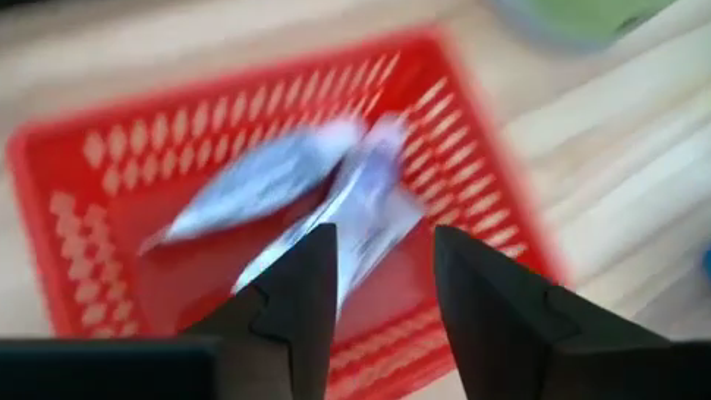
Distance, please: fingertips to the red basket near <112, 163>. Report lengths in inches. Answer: 4.3 inches
